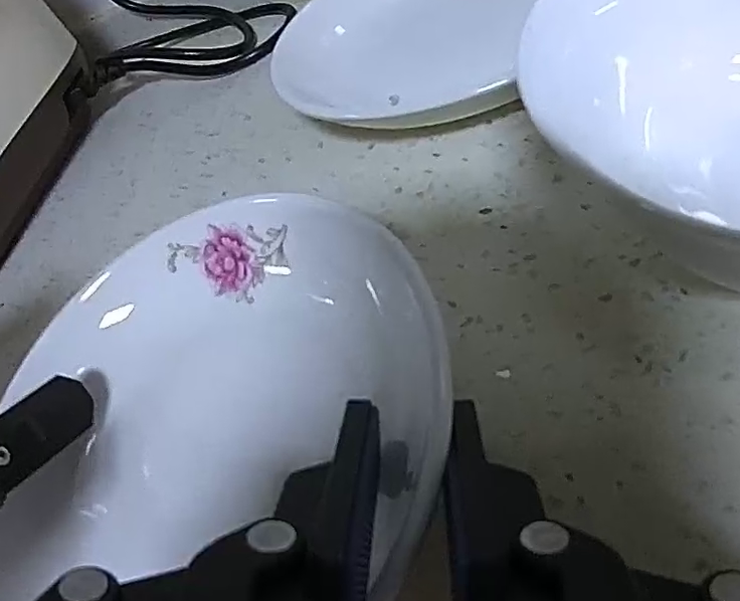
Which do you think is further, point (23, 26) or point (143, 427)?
point (23, 26)

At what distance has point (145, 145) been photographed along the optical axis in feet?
0.988

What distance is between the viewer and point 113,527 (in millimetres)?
157

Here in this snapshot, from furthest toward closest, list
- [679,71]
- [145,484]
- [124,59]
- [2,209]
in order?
1. [124,59]
2. [2,209]
3. [145,484]
4. [679,71]

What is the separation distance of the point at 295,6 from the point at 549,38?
25.3 centimetres

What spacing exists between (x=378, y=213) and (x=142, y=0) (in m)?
0.295

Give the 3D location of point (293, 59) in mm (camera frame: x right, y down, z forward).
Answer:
(-34, -103, 249)

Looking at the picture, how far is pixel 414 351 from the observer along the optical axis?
131mm

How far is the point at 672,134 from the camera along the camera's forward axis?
5.22 inches

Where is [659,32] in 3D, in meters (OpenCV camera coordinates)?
(0.069, -0.064, 0.126)

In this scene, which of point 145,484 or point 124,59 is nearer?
point 145,484

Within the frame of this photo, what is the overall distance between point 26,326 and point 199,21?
217 mm

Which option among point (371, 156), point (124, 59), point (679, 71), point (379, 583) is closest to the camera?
point (379, 583)

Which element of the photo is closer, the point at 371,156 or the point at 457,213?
the point at 457,213

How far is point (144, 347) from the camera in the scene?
18.3 centimetres

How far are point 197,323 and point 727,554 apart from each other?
153 millimetres

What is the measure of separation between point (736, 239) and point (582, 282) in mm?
72

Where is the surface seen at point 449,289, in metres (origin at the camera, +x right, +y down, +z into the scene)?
(0.021, -0.003, 0.165)

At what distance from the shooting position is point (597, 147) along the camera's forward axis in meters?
0.112

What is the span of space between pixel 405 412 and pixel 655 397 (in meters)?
0.055

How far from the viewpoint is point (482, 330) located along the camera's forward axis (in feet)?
0.502

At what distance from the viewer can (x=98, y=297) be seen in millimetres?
186

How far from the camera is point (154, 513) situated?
15.8 cm
